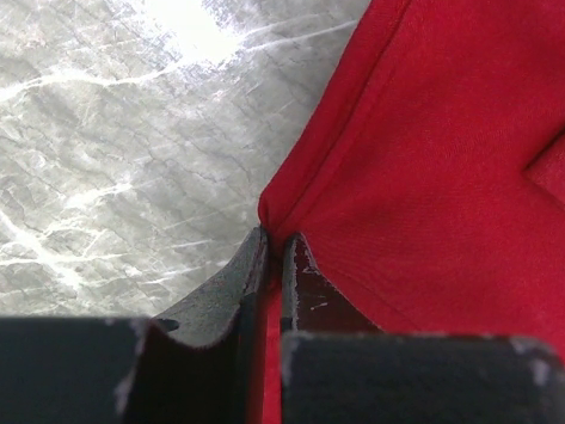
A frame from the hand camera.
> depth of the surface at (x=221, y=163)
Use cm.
16.9
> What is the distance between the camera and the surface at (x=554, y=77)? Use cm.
14.4
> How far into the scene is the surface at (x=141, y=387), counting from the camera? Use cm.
3.4
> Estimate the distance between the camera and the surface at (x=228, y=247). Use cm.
18.7
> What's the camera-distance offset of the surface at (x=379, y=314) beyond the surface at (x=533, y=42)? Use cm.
5.2
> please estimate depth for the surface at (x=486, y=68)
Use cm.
14.4
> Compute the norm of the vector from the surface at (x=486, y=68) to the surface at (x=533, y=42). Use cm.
1.6
